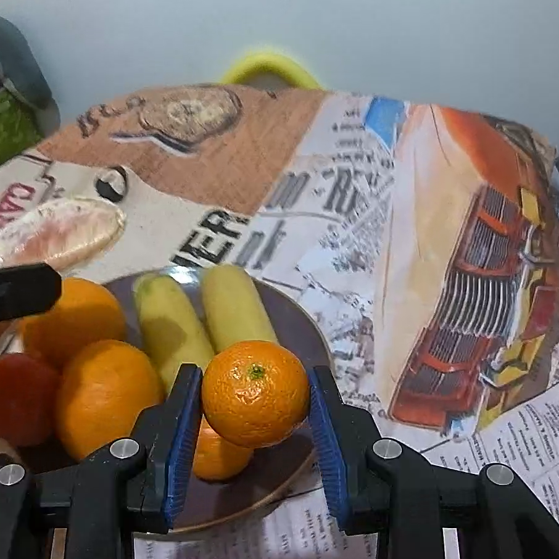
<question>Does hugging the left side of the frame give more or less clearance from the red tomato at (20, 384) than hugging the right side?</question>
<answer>less</answer>
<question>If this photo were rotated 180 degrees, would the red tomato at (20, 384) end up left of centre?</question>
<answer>no</answer>
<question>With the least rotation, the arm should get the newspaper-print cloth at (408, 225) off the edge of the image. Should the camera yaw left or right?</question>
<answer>left</answer>
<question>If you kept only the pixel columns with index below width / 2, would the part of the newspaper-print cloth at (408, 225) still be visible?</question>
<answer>no</answer>
